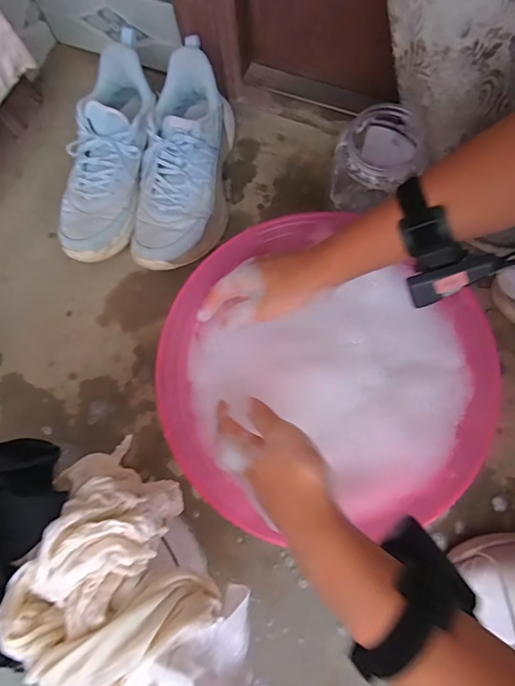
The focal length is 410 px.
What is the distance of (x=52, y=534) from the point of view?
0.23 meters

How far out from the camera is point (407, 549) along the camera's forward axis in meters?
0.31

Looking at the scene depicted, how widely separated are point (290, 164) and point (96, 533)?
1.749ft

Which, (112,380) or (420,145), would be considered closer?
(420,145)

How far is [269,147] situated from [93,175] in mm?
255

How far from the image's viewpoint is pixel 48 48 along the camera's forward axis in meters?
0.63

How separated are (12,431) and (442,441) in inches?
20.58

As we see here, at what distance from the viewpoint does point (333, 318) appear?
48.0 cm

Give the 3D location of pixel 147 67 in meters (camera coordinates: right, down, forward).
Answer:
(-0.167, -0.419, 0.620)

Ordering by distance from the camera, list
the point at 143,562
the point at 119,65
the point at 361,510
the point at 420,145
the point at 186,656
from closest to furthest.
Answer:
the point at 186,656 < the point at 143,562 < the point at 361,510 < the point at 420,145 < the point at 119,65

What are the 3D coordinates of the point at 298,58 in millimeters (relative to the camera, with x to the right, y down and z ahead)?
(56, -388, 558)

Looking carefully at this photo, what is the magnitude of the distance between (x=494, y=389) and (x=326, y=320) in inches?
7.55

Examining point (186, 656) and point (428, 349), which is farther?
point (428, 349)

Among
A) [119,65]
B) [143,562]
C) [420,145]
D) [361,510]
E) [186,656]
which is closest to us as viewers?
[186,656]

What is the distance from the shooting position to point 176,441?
0.43 meters

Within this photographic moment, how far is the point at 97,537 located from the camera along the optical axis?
0.24 meters

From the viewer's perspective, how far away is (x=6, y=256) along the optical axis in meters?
0.60

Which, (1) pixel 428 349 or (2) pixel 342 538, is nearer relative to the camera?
(2) pixel 342 538

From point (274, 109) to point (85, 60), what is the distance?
1.023ft

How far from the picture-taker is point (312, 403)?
451mm

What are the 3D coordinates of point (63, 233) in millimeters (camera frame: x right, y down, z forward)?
(-255, -144, 537)

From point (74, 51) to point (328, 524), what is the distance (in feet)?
2.50

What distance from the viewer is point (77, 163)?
53.5cm
